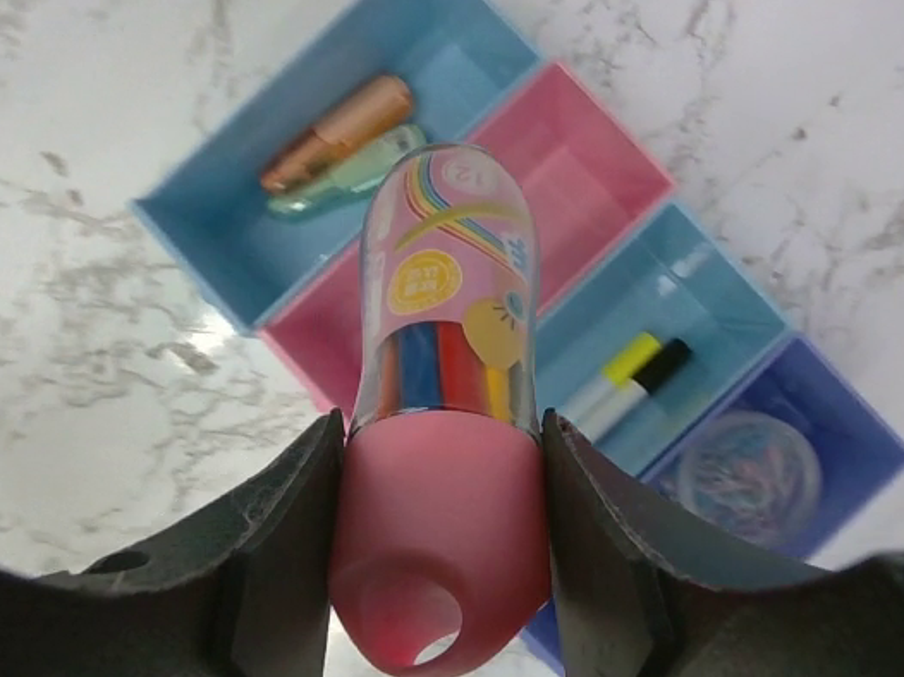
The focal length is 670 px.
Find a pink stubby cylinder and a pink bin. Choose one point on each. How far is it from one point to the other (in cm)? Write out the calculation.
Pink stubby cylinder: pixel (440, 552), depth ≈ 11.0 cm
Pink bin: pixel (588, 181), depth ≈ 34.0 cm
Gap in the image plane ≈ 13.5 cm
Depth gap = 34.0 - 11.0 = 23.0 cm
Distance = sqrt(gap in the image plane^2 + depth gap^2) = sqrt(13.5^2 + 23.0^2) = 26.7 cm
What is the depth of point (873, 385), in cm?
34.2
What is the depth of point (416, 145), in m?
0.327
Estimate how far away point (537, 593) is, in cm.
11.7
